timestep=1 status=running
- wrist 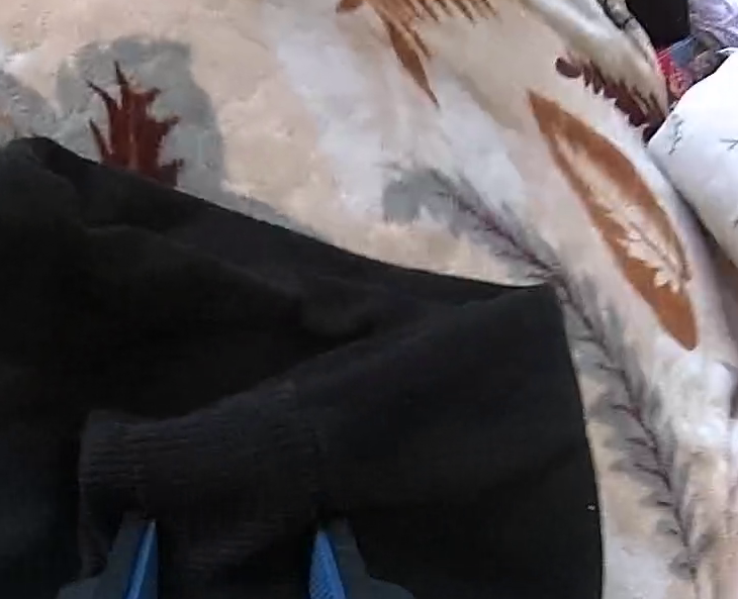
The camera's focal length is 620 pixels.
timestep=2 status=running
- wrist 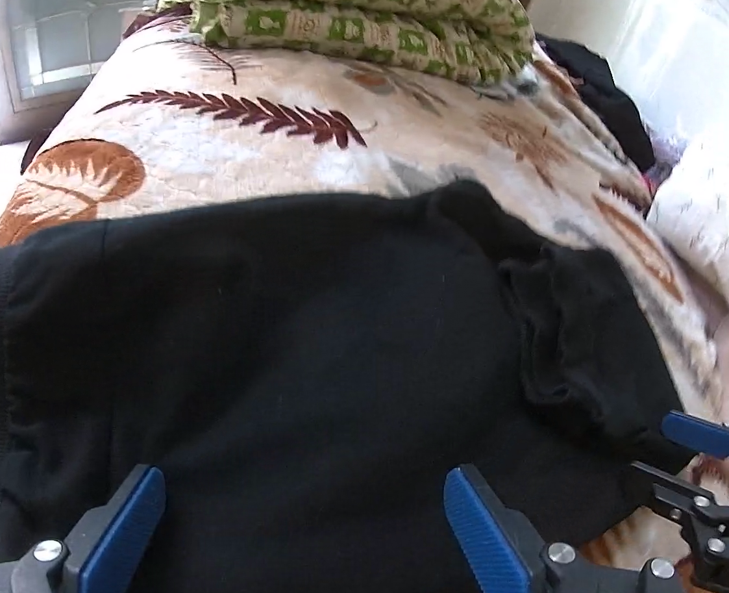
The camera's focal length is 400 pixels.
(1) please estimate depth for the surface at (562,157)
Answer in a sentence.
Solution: It's 17.7 inches away.
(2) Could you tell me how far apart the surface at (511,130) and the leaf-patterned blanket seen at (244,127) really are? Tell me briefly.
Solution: Around 12.9 inches.
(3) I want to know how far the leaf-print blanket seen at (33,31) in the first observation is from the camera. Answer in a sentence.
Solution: I'd estimate 6.2 inches.
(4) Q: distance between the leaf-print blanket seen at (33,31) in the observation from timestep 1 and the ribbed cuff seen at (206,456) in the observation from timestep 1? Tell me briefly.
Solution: About 5.6 inches, straight-line.
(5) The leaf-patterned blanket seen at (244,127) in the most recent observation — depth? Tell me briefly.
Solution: Maybe 10.4 inches.
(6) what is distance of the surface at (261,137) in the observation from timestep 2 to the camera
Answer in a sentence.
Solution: It's 10.3 inches away.
